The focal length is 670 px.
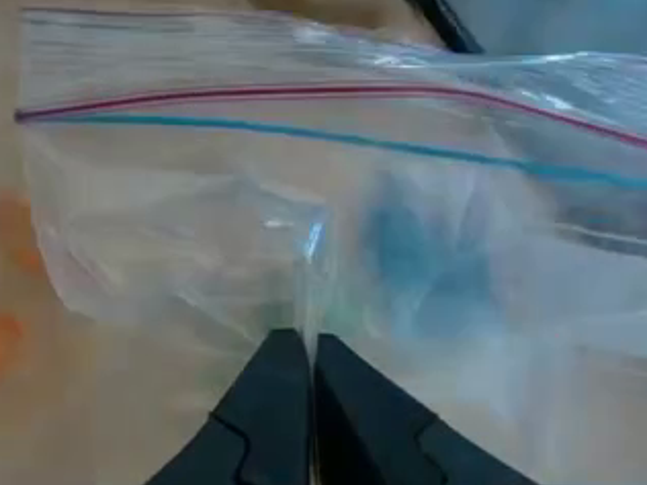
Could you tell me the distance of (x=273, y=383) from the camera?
0.274 feet

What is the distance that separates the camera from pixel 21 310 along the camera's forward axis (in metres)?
0.31

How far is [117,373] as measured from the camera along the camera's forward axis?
0.30 m

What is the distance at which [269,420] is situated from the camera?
0.07 m

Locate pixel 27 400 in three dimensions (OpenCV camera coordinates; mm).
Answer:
(-132, 70, 279)

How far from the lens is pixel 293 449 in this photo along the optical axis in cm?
6.8

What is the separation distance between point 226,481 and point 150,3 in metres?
0.55

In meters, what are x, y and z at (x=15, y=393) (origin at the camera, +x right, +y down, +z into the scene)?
(-0.137, 0.068, 0.278)

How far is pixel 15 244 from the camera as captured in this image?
33.2 cm

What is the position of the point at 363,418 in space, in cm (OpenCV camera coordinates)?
(0.4, 2.0, 7.4)

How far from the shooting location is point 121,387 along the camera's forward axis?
0.988 feet

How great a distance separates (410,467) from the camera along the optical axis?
64 millimetres

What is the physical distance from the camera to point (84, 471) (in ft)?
0.88
